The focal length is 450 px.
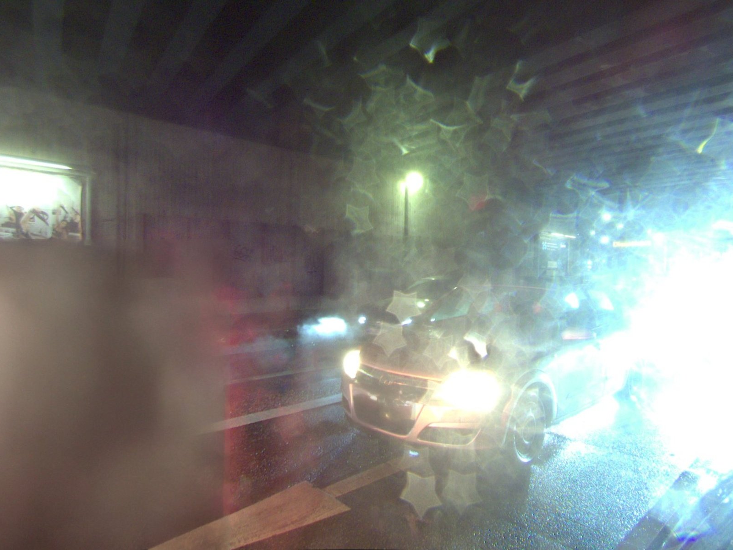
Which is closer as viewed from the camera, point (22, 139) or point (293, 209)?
point (22, 139)

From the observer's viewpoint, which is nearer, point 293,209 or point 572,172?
point 293,209

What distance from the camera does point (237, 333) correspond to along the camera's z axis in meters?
8.99

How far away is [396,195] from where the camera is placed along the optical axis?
1628 cm

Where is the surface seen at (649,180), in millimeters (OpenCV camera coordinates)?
(11903, -3826, 19471)

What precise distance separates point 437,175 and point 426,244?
3.31 m

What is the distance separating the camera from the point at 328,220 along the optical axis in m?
14.2

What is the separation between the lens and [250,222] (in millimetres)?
12257

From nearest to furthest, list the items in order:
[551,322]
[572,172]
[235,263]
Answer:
1. [551,322]
2. [235,263]
3. [572,172]

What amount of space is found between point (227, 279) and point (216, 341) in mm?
3819

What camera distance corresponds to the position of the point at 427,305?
202 inches

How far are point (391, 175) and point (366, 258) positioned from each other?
3.09m

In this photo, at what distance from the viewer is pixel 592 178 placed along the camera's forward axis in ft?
63.1

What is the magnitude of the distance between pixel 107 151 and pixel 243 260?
4029mm

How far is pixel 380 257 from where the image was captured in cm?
1578

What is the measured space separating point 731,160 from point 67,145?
2011cm

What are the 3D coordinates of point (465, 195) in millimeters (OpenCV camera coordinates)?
(4169, -3240, 19276)

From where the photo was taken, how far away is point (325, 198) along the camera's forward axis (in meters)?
14.0

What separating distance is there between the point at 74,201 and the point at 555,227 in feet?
75.5

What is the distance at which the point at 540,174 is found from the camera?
18.8m

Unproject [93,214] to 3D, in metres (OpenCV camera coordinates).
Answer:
(-5.88, -1.25, 9.58)

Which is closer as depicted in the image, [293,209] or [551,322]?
[551,322]

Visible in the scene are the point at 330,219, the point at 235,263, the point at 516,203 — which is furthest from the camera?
the point at 516,203
